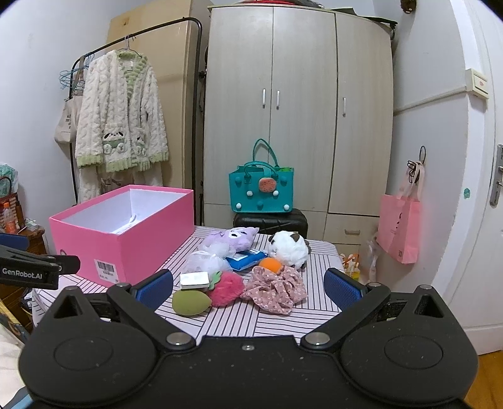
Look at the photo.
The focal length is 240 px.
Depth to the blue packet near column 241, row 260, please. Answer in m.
0.422 m
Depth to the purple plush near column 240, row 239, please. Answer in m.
0.447 m
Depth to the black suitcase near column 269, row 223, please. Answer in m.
1.070 m
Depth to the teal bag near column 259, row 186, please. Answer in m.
1.042 m
